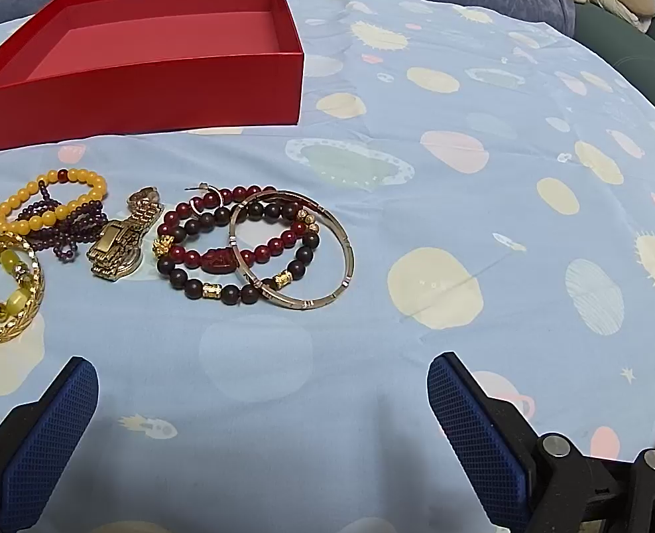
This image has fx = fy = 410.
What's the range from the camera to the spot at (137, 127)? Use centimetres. 22.5 centimetres.
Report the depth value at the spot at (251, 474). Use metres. 0.127 metres.
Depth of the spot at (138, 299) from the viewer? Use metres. 0.162 metres.
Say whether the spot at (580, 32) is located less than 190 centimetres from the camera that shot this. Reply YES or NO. YES.
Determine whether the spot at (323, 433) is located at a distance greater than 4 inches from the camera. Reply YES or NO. YES.
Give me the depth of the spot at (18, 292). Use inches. 5.8 inches.
